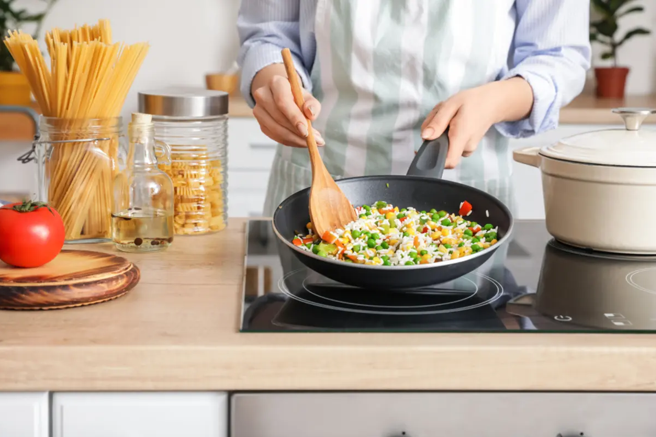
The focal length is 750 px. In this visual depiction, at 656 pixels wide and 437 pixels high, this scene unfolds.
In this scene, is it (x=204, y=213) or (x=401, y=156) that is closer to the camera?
(x=204, y=213)

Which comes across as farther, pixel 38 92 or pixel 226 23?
pixel 226 23

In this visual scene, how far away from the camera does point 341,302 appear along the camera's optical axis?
2.66 ft

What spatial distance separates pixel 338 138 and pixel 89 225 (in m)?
0.53

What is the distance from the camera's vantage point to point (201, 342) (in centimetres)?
70

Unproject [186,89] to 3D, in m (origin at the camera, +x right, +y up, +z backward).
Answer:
(-0.23, 0.21, -1.21)

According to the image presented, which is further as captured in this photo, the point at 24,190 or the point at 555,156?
the point at 24,190

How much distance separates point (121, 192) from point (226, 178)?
20cm

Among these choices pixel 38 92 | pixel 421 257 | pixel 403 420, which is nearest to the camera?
pixel 403 420

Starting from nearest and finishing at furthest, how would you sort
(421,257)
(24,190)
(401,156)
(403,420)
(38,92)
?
(403,420)
(421,257)
(38,92)
(401,156)
(24,190)

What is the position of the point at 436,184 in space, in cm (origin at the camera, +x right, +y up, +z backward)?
(15, 5, -105)

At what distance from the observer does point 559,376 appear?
0.69m

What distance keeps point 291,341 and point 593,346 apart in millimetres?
282

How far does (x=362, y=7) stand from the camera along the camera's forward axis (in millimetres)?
1363

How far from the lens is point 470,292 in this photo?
2.81 feet

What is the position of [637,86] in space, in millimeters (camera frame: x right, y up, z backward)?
(1384, 591, -3343)

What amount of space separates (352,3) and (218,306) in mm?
756

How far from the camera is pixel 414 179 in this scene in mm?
1058

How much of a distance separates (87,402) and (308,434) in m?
0.21

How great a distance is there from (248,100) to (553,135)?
5.45 ft

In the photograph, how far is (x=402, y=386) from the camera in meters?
0.69

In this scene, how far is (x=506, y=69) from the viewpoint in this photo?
1.46m

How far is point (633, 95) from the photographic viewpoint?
3288 millimetres
